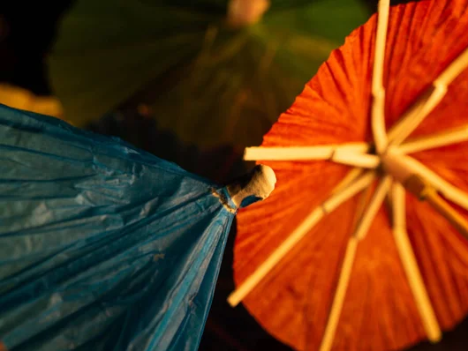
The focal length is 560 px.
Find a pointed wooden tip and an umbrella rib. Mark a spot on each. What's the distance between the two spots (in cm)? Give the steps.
Pointed wooden tip: at (252, 186), depth ≈ 9.0 cm
Umbrella rib: at (412, 265), depth ≈ 12.8 cm
Offset across the image ≈ 4.0 cm
Depth offset = 12.8 − 9.0 = 3.8 cm
Distance = √(offset across the image² + depth offset²) = √(4.0² + 3.8²) = 5.5 cm
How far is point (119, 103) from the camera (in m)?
0.17
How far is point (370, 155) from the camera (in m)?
0.12
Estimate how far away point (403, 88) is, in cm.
11.4
